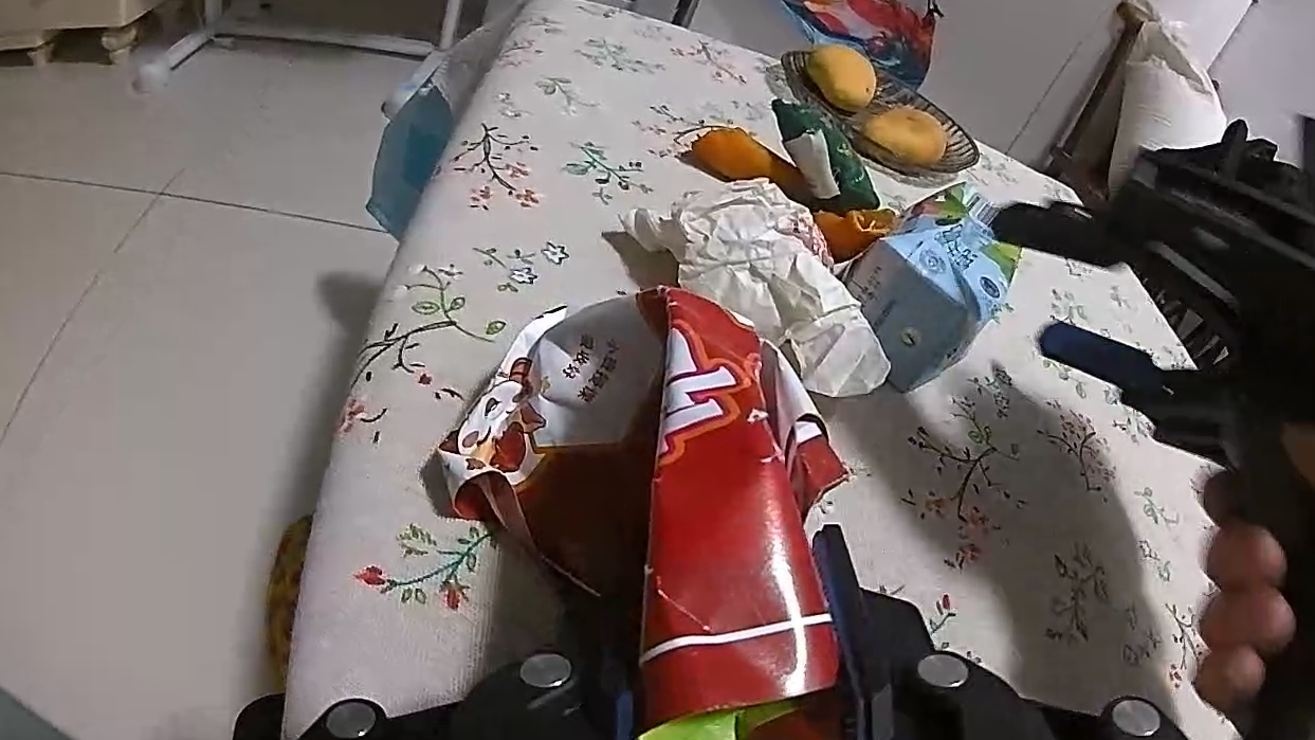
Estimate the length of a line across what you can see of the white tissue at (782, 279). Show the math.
Actual size ≈ 8.8 cm
Edge pixels: (682, 197), (889, 366)
Size in the image = √((889 − 682)² + (366 − 197)²) = 267 px
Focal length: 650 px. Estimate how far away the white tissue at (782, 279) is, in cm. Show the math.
Distance = focal length × actual size ÷ size in the image = 650 × 8.8 ÷ 267 = 21.4 cm
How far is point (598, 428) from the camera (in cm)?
12.6
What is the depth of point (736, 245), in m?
0.204
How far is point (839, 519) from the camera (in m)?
0.185
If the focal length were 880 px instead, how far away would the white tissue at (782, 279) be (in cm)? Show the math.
Distance = focal length × actual size ÷ size in the image = 880 × 8.8 ÷ 267 = 29.0 cm
